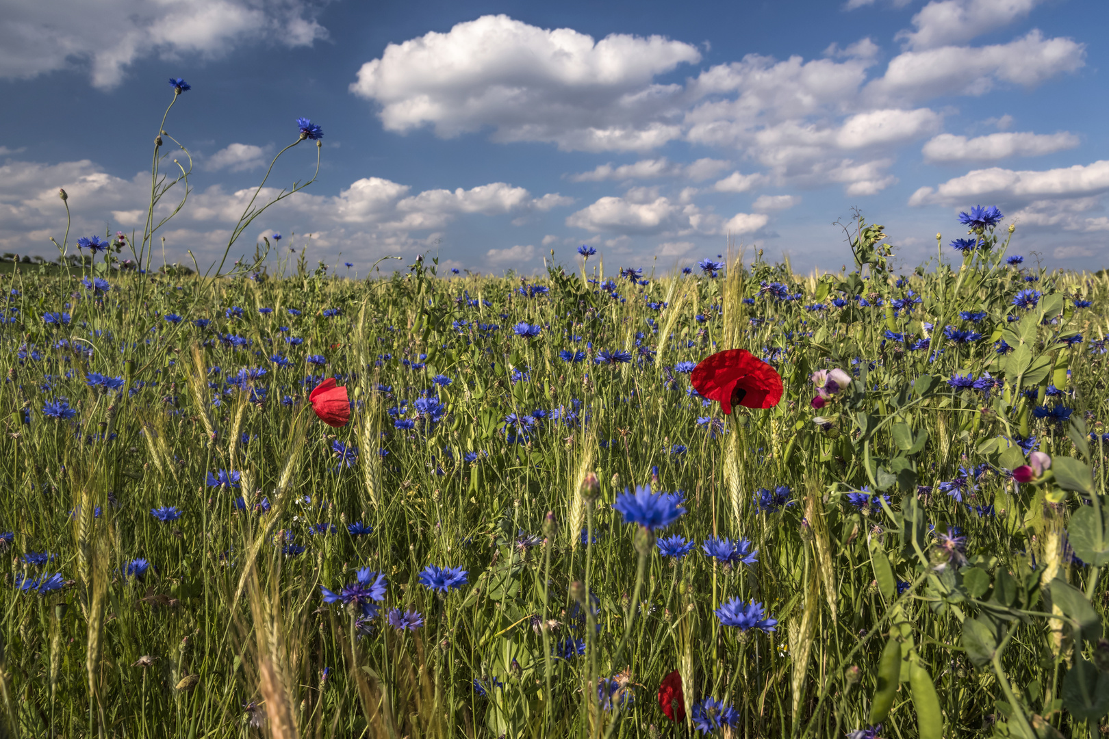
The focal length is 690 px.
Prompt: How wide should I open the fingers to get around the red poppy petal @ <738, 376>? Answer in millimetres. Leave out the unit.
Response: 70

Prompt: How far does the blue cornflower @ <359, 590> lie from the point of view of this shot? Answer in millimetres. Leave out the unit.
Response: 476

Prompt: What would the blue cornflower @ <359, 590> measure tip to tip? Answer in millimetres. Leave out the unit.
Response: 46

